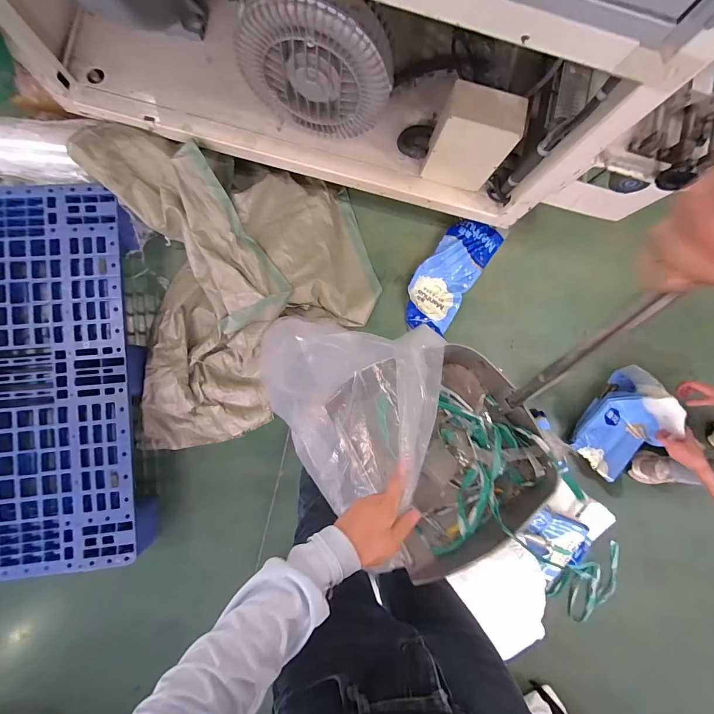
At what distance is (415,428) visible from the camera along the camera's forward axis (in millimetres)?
474

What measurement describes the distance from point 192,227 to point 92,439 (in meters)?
0.666

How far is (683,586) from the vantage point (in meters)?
1.379

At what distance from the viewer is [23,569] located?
0.953 m

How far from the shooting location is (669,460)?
1.212 m

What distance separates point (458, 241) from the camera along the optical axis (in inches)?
48.37

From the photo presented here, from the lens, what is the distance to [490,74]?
1079 mm

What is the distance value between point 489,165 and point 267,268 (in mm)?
694

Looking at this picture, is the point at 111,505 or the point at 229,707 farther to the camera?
the point at 111,505

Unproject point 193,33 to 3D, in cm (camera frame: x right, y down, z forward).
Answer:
(-45.6, -90.2, 100.1)

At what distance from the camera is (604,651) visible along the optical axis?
1378mm

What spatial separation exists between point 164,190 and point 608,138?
1103 mm

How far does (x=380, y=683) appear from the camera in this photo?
1.264ft

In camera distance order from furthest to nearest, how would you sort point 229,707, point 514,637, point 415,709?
point 514,637 → point 415,709 → point 229,707

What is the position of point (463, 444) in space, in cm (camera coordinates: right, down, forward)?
(15.8, 12.9, 53.1)

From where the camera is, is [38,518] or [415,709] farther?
[38,518]

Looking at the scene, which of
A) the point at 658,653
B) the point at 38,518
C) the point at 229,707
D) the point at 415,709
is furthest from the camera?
the point at 658,653

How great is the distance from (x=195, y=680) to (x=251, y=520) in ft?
3.099

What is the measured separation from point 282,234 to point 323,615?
1063 mm

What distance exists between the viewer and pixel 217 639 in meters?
0.327

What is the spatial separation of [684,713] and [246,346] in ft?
6.868

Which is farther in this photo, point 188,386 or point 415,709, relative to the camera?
point 188,386

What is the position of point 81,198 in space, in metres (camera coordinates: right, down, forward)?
(-0.771, -0.442, 1.004)
